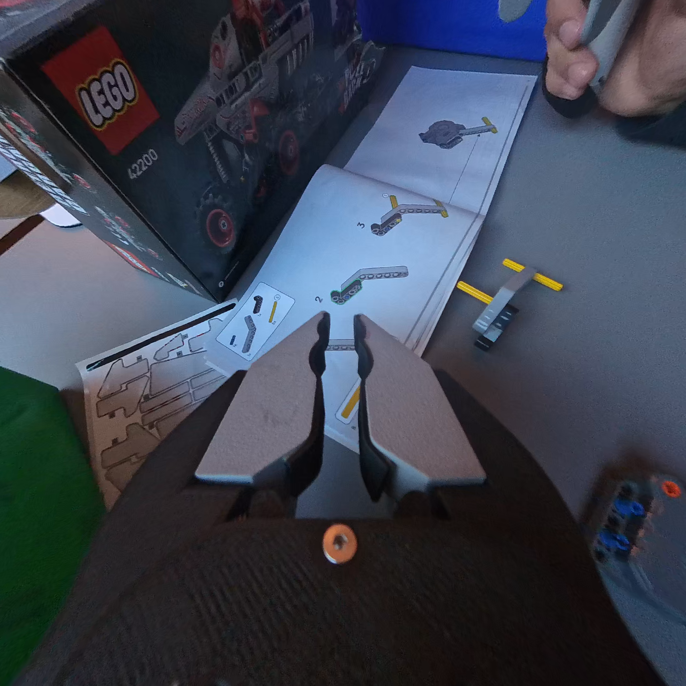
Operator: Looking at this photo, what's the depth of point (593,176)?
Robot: ~22.9 cm
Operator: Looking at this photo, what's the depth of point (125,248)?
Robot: ~19.5 cm
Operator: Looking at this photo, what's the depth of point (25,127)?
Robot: ~11.1 cm
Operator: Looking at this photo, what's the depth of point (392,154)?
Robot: ~25.8 cm
